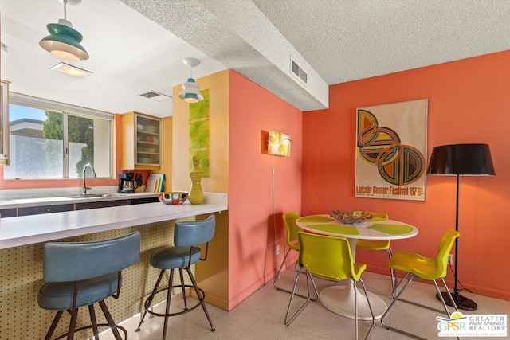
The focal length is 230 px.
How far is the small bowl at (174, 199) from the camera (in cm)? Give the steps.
Endpoints: (158, 198), (187, 198)
Real size: about 29.3 cm
Size in pixels = 187 - 158 = 29 px
Distance from the camera = focal length * real size / size in pixels = 230 * 29.3 / 29 = 232.4 cm
